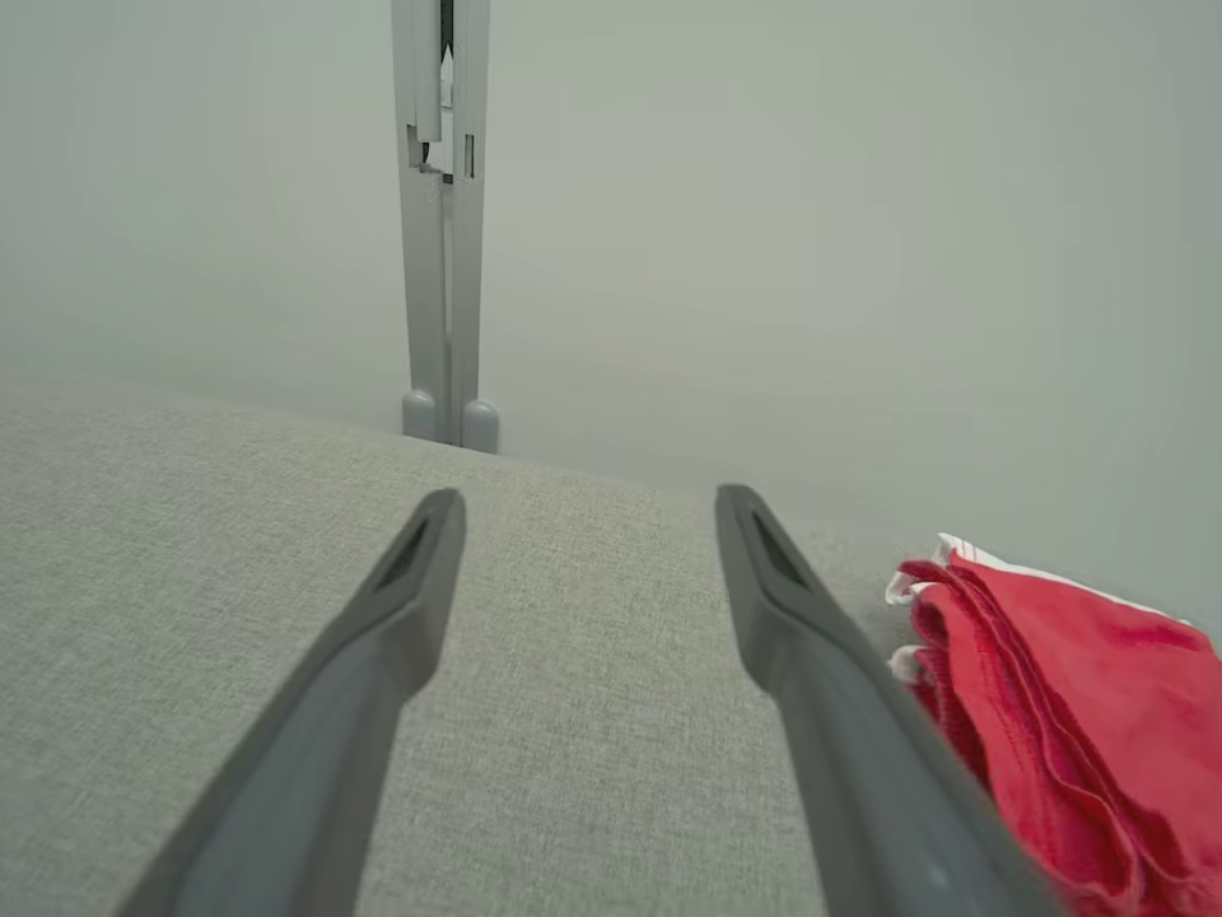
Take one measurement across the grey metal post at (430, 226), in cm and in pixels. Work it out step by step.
Real size ~ 7.9 cm
Edge pixels: (402, 227), (482, 225)
Size in the image = sqrt((482 - 402)**2 + (227 - 225)**2) = 80 px
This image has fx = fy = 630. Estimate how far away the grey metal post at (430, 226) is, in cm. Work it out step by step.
Distance from the camera = focal length * real size / size in the image = 630 * 7.9 / 80 = 62.2 cm
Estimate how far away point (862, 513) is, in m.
0.66
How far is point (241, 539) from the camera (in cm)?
28.3
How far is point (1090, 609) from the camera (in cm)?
26.4
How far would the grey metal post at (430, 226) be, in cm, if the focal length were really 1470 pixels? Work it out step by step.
Distance from the camera = focal length * real size / size in the image = 1470 * 7.9 / 80 = 145.2 cm
